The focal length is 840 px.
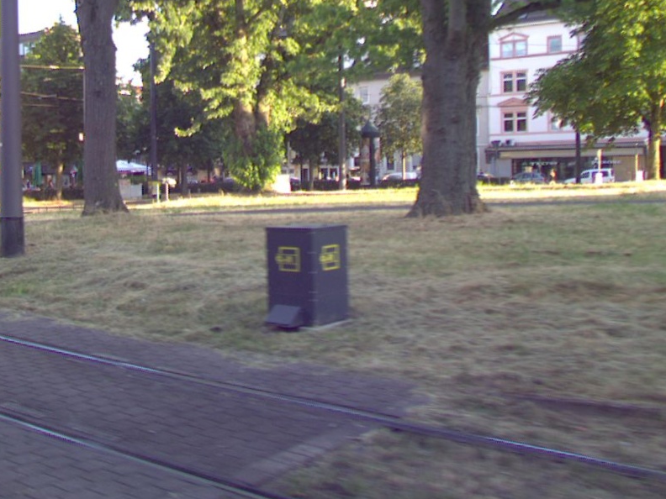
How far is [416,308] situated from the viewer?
26.0 ft

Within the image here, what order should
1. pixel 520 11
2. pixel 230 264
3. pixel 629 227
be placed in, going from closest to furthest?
1. pixel 230 264
2. pixel 629 227
3. pixel 520 11

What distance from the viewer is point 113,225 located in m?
15.9

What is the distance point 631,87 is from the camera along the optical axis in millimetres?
39105

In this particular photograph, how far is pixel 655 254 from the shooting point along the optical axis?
10.3m

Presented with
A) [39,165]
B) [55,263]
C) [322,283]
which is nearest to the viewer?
[322,283]

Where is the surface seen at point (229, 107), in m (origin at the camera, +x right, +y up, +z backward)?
(-4.93, 6.62, -39.70)

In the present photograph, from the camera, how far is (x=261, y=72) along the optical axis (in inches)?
1616

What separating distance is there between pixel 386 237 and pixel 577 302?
17.3ft

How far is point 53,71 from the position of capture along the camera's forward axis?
160ft

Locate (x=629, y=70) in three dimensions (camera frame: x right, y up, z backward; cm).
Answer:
(1360, 828, -4238)

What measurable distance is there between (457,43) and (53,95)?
134 ft

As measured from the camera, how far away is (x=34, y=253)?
41.3 ft

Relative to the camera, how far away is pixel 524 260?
33.2 feet

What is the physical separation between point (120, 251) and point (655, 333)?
7.58 metres

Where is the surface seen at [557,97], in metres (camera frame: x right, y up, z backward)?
(10.56, 7.18, -42.86)

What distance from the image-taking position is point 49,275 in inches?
428

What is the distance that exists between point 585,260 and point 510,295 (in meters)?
2.13

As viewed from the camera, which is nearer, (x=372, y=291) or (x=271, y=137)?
(x=372, y=291)

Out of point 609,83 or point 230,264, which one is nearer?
point 230,264

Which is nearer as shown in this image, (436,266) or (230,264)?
(436,266)

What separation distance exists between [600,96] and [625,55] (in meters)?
2.02

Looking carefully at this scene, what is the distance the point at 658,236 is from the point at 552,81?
112 ft
